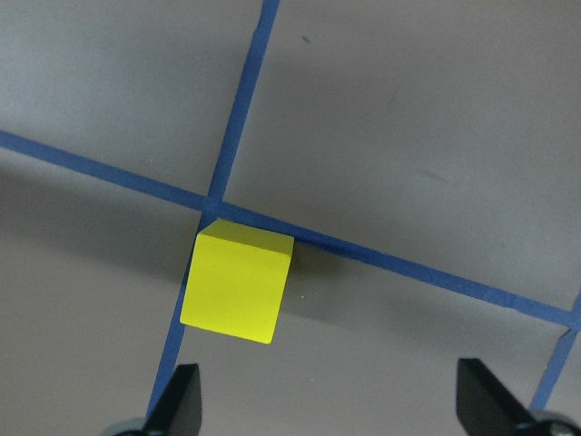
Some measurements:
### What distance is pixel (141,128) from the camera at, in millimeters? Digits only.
255

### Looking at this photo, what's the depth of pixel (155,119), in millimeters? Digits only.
254

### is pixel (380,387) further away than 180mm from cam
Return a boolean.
true

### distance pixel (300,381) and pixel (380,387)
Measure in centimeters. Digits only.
5.2

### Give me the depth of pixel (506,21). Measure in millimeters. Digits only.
241

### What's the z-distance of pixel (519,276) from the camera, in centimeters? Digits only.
26.1

